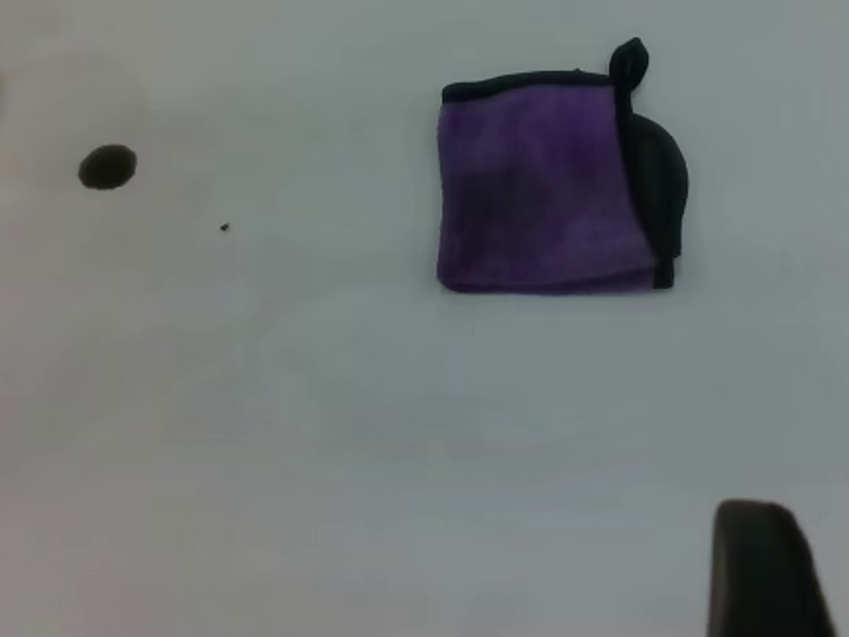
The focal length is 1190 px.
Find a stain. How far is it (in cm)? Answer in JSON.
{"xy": [107, 168], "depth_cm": 60.8}
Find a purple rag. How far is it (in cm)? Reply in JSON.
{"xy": [561, 185], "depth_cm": 57.8}
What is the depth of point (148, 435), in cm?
52.6
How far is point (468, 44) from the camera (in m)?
0.643
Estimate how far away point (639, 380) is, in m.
0.529
